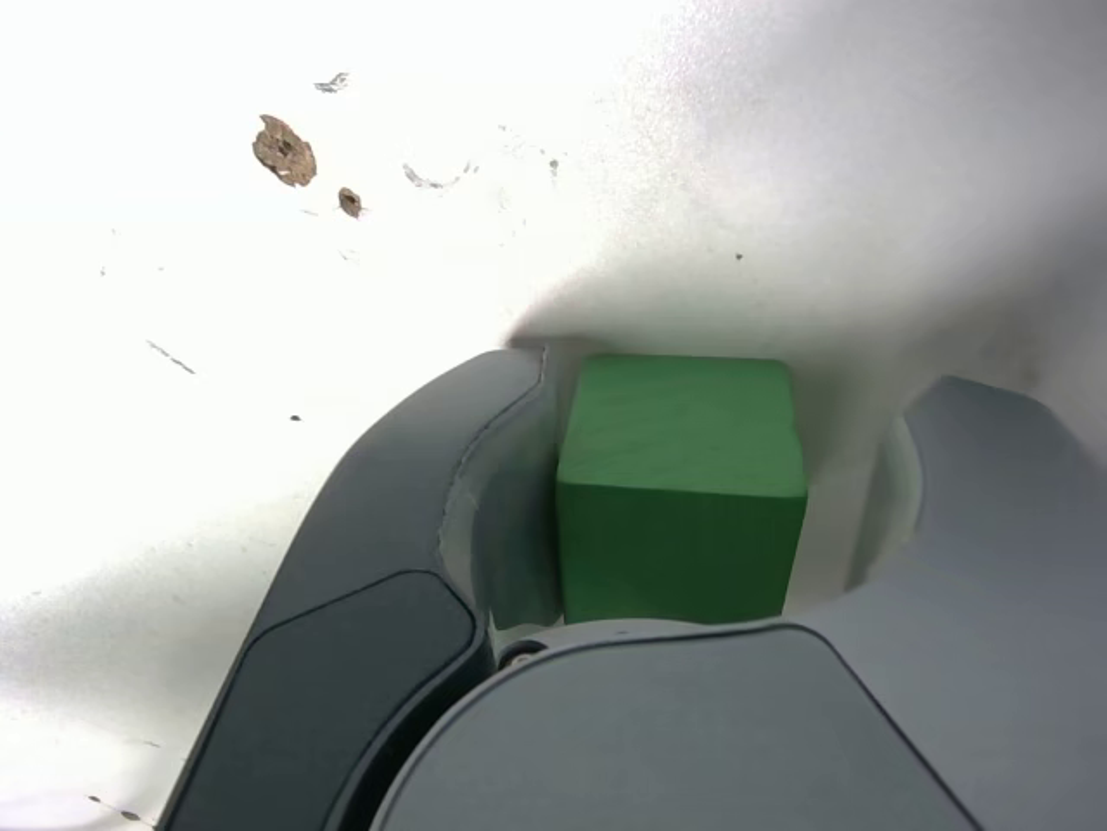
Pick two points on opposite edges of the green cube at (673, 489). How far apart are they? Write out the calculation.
Physical span ≈ 3.9 cm
Edges: (557, 489), (806, 489)
Span in the image = 806 − 557 = 249 px
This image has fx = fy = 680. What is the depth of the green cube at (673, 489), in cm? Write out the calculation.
Distance = focal length × physical span ÷ span in the image = 680 × 3.9 ÷ 249 = 10.7 cm
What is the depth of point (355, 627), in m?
0.071
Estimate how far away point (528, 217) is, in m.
0.126
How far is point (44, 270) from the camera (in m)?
0.152
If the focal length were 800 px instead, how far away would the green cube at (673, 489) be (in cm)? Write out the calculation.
Distance = focal length × physical span ÷ span in the image = 800 × 3.9 ÷ 249 = 12.5 cm
